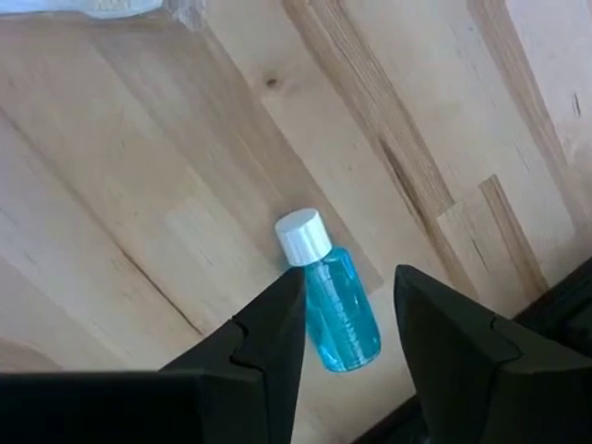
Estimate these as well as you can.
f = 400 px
- estimated 3D distance, point (275, 218) to point (502, 323) (cm): 14.2
- estimated 3D distance, point (555, 276) to point (561, 160) (cm): 7.6
- estimated 3D distance, point (334, 259) to point (249, 30) (cm): 11.1
- sensor-to-point (249, 30) distance (cm): 17.7
- point (502, 323) distance to camera (cm): 7.1
- distance camera to point (489, 232) (cm): 23.0
- point (275, 218) z-depth (cm): 20.4
